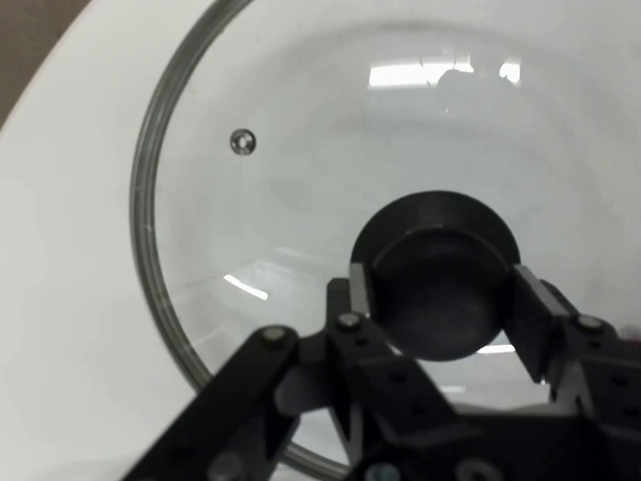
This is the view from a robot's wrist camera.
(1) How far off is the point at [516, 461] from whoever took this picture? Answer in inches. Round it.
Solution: Close to 3 inches.
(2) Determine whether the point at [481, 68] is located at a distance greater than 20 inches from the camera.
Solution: No
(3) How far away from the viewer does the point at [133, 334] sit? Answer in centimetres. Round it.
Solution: Roughly 29 centimetres.
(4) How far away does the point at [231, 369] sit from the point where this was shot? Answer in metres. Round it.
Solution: 0.11 metres from the camera.
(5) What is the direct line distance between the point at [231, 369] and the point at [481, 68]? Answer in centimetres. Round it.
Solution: ~20 centimetres
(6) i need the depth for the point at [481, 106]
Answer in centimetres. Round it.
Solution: That's 25 centimetres.
